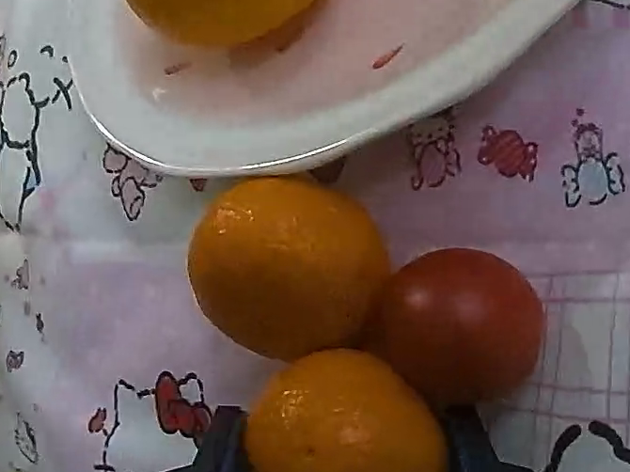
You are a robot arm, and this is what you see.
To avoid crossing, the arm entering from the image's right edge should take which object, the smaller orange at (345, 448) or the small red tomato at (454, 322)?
The small red tomato
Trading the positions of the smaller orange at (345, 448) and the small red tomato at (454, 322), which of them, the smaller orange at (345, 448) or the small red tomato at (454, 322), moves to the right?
The smaller orange
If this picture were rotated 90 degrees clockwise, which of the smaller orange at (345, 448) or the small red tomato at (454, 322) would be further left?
The smaller orange
